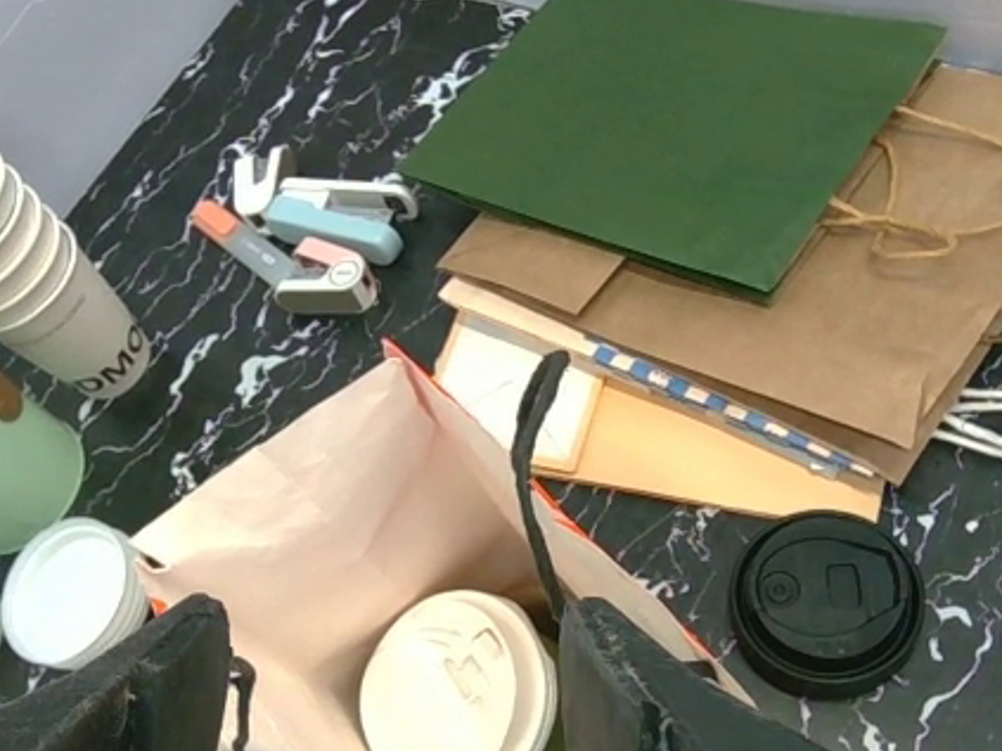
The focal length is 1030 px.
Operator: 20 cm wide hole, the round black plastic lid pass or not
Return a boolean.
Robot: True
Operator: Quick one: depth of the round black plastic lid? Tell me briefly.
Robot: Estimated at 47.7 cm.
